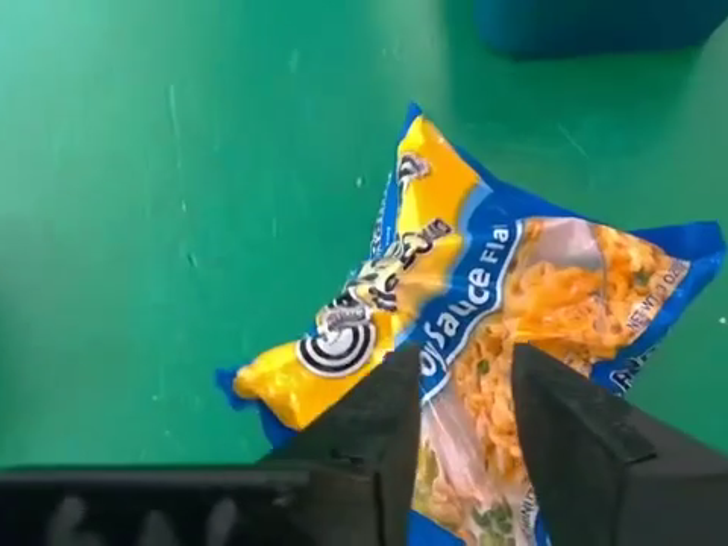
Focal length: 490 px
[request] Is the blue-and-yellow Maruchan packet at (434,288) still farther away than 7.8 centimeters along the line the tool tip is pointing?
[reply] No.
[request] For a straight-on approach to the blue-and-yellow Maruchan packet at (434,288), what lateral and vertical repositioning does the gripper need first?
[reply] Left 0.7 centimeters; up 0.3 centimeters.
